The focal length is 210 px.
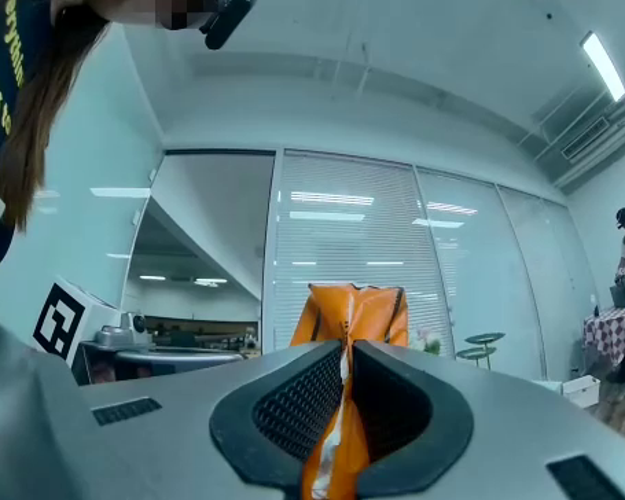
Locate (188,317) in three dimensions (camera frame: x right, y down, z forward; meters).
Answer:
(-3.858, 2.114, 6.028)

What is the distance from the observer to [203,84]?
153.6 cm

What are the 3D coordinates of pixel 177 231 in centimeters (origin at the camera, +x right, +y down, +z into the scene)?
(-142.2, -17.5, 204.6)

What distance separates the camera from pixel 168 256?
240.27 inches

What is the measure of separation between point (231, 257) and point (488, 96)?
439.5 cm

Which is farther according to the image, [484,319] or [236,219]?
[236,219]

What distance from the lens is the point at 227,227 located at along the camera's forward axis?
3022 millimetres

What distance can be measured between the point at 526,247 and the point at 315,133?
2.243 meters

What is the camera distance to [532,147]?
1946 millimetres

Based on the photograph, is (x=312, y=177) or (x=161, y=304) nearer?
(x=312, y=177)

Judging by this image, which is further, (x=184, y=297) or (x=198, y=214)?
(x=184, y=297)

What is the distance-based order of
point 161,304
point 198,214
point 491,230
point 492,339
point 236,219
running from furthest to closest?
point 161,304, point 236,219, point 198,214, point 491,230, point 492,339

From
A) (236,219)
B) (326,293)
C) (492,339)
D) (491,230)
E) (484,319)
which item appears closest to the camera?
(326,293)

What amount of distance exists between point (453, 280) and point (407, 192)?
0.733 m

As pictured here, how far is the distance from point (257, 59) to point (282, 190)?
1.498 meters

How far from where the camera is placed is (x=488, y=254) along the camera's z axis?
1.312 meters

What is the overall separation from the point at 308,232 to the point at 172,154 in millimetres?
1138

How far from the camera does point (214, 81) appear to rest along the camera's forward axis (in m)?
1.561

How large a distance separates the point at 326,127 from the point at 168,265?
6.824 metres

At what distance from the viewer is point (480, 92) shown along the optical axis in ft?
4.813

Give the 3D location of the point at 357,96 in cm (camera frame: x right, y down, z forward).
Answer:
(36.4, -136.3, 153.6)

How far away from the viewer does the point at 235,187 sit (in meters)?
2.321

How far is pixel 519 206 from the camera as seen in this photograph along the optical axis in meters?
1.570
